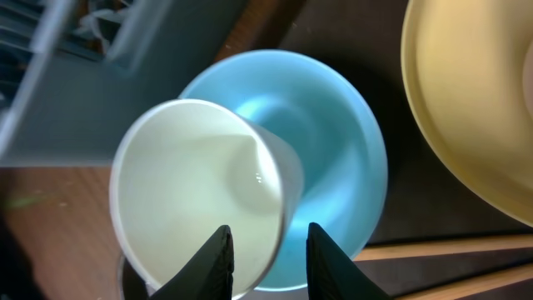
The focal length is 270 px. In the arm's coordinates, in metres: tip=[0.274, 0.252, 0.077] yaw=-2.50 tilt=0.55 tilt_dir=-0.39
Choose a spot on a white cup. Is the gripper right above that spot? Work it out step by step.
White cup: at (184, 183)
Where the gripper would land: (302, 209)
Error right in the picture: about -0.051 m
Error up in the picture: about 0.019 m
Picture right, in the arm's axes = (cos(yaw), sin(yaw)) = (cos(-2.50), sin(-2.50)) = (-0.801, -0.598)
Picture up, in the arm's axes = (-sin(yaw), cos(yaw)) = (0.598, -0.801)
Move = error right * picture right + error up * picture up = -0.051 * (-0.801, -0.598) + 0.019 * (0.598, -0.801) = (0.052, 0.015) m
New position = tip + move = (0.274, 0.252) + (0.052, 0.015) = (0.326, 0.267) m
Length of the move = sqrt(0.052^2 + 0.015^2) = 0.054 m
Lined up (within 0.02 m)? 0.054 >= 0.02, so no
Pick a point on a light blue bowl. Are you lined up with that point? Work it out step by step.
Light blue bowl: at (341, 142)
Where the gripper would land: (302, 209)
Error right in the picture: about 0.024 m
Error up in the picture: about 0.041 m
Picture right, in the arm's axes = (cos(yaw), sin(yaw)) = (cos(-2.50), sin(-2.50)) = (-0.801, -0.598)
Picture up, in the arm's axes = (-sin(yaw), cos(yaw)) = (0.598, -0.801)
Move = error right * picture right + error up * picture up = 0.024 * (-0.801, -0.598) + 0.041 * (0.598, -0.801) = (0.005, -0.047) m
New position = tip + move = (0.274, 0.252) + (0.005, -0.047) = (0.279, 0.205) m
Length of the move = sqrt(0.005^2 + (-0.047)^2) = 0.047 m
Lined up (within 0.02 m)? 0.047 >= 0.02, so no
